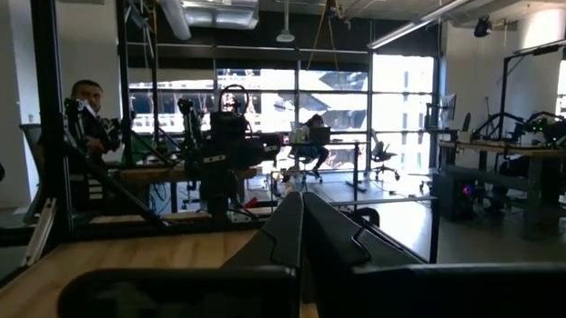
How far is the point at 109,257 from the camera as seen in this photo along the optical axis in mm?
607

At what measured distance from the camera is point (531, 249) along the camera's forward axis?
262.3 cm

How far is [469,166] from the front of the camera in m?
3.878

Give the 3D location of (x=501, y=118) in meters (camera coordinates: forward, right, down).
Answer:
(3.647, 2.704, -0.501)

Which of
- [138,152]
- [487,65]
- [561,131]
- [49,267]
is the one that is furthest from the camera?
[487,65]

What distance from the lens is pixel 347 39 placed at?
4991 mm

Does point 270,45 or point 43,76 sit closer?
point 43,76

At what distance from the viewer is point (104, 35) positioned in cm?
389.3

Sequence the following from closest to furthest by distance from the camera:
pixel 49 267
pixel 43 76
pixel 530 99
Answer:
pixel 49 267 → pixel 43 76 → pixel 530 99

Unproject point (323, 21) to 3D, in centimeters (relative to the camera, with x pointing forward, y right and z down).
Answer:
(489.1, 67.2, -229.1)

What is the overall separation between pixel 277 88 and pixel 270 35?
33.79 inches

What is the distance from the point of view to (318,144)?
453.8 centimetres

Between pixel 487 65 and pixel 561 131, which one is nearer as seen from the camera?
pixel 561 131

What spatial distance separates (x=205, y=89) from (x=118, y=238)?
4356 millimetres

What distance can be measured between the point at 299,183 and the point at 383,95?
7.126ft

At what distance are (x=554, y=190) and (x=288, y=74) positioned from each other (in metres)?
3.689

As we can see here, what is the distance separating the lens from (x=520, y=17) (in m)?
4.898

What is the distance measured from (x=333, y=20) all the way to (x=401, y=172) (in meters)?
2.845

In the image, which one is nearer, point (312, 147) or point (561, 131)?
point (561, 131)

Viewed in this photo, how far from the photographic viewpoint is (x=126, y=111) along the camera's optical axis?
188.9cm

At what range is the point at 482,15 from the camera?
4804 millimetres

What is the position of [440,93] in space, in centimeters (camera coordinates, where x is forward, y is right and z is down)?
(500.4, 267.3, -111.9)

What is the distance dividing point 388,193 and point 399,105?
171.0 centimetres
